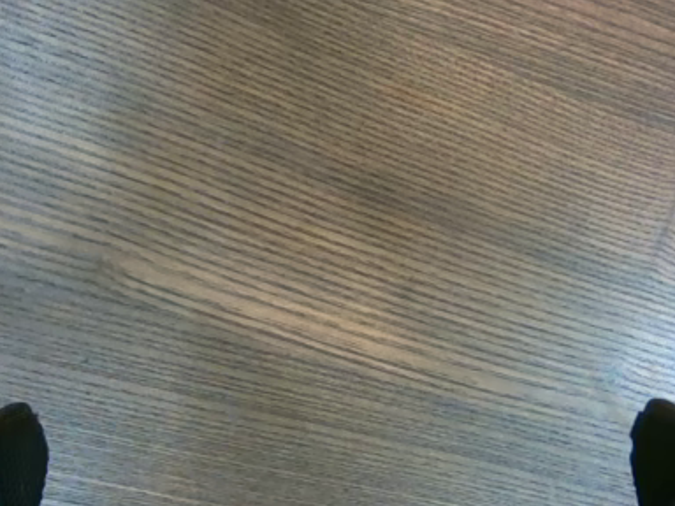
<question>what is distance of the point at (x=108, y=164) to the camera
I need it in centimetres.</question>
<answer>16.0</answer>
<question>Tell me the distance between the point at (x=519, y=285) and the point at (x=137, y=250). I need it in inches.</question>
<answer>4.6</answer>
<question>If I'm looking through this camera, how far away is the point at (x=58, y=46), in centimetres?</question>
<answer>15.4</answer>
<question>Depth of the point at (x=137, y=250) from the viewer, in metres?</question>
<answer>0.164</answer>
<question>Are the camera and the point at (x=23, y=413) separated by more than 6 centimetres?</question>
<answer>yes</answer>
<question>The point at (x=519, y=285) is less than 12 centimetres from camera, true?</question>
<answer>no</answer>
